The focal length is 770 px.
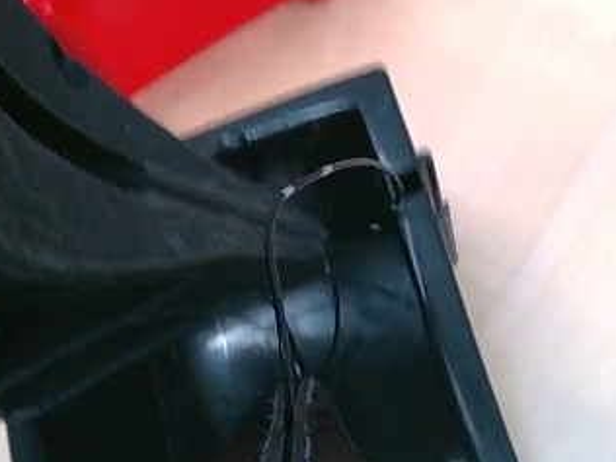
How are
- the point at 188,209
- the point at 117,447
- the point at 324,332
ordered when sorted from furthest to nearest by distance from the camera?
1. the point at 324,332
2. the point at 117,447
3. the point at 188,209

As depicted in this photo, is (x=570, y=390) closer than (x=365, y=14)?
Yes

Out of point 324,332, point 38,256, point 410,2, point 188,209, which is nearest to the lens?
point 38,256

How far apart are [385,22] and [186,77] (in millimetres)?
79

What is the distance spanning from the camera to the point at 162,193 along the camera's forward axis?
141mm

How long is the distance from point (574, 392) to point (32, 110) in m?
0.18

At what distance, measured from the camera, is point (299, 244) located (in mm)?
175

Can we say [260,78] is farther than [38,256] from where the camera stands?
Yes

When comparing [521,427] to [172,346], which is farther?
[172,346]

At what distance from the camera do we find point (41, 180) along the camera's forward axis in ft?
0.36

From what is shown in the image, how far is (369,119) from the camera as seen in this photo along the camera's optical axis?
0.20m

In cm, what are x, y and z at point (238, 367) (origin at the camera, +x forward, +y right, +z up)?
(26.0, -2.4, -4.7)

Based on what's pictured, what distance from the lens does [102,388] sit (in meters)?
0.23

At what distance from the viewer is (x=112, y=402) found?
0.759ft

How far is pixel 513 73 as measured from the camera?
0.897 feet

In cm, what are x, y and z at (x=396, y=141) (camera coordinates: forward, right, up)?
(19.3, 2.2, 2.2)

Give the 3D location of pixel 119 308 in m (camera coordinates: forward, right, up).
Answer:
(0.155, -0.038, -0.016)

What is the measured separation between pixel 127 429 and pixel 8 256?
0.15 metres

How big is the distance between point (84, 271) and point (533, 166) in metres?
0.18

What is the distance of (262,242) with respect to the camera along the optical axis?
0.16m

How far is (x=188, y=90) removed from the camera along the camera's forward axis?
304mm

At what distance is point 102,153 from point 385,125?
85mm

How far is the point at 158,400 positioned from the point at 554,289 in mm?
136
